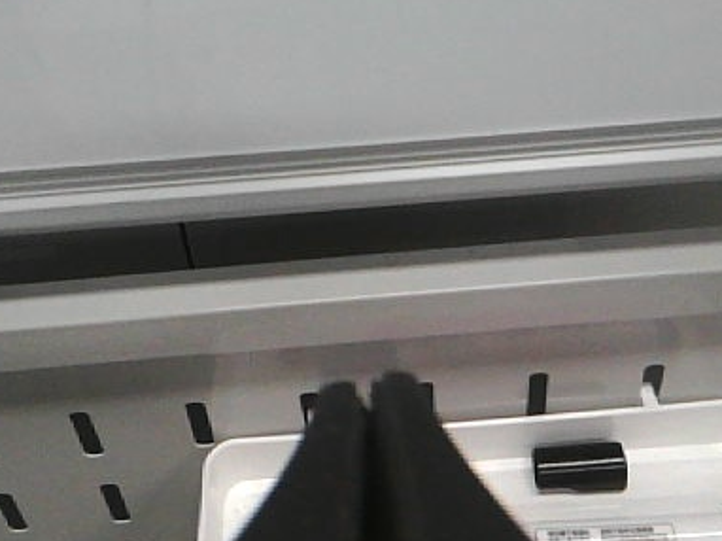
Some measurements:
[request] Please report the distance between the lens and the surface at (84, 496).
[reply] 36.1 centimeters.
[request] Is the surface at (326, 415) more in the foreground than the surface at (428, 297)? Answer yes or no.
[reply] Yes.
[request] For this image, determine the depth of the surface at (450, 373).
[reply] 32.5 centimeters.
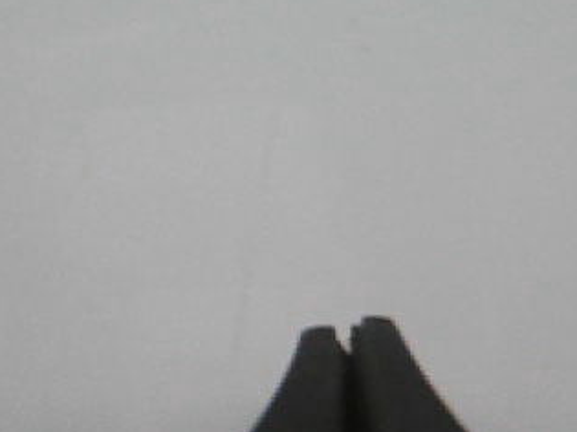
[request] Please report the distance between the lens and the surface at (473, 222).
[reply] 30.0 centimeters.
[request] Is the surface at (535, 90) more in the foreground than the surface at (407, 363)? Answer yes or no.
[reply] No.
[request] For this image, determine the depth of the surface at (468, 354).
[reply] 32.2 centimeters.
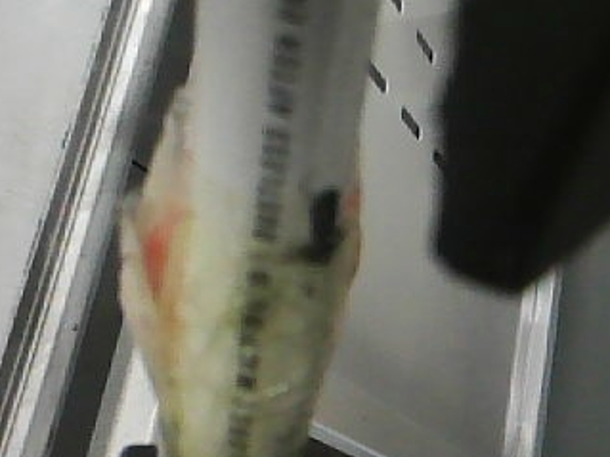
[request] Please report the distance between the lens and the surface at (257, 261).
[reply] 8.3 centimeters.
[request] Is the surface at (134, 320) more in the foreground than the surface at (192, 14)? Answer yes or no.
[reply] Yes.
[request] For this image, determine the depth of the surface at (480, 220).
[reply] 5.1 centimeters.
